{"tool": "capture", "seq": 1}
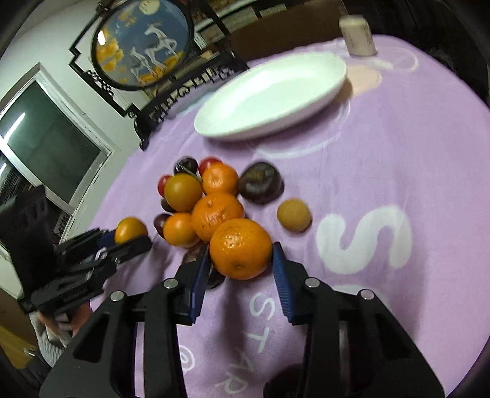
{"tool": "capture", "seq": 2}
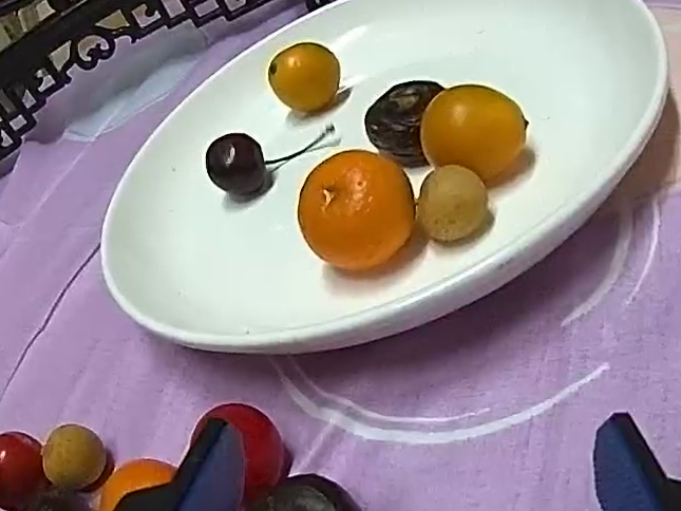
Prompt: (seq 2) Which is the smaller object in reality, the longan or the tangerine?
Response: the longan

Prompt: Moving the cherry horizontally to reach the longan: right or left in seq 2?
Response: right

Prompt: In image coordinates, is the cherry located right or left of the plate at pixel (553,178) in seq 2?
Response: left

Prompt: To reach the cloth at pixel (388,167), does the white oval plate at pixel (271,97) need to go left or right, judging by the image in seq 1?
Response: right

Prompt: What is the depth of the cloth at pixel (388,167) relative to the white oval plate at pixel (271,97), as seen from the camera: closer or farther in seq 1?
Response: closer

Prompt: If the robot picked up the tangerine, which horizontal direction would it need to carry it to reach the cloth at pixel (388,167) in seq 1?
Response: right

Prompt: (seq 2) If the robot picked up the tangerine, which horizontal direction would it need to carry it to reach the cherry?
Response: left

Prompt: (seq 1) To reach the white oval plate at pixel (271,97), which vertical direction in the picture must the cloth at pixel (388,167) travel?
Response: up

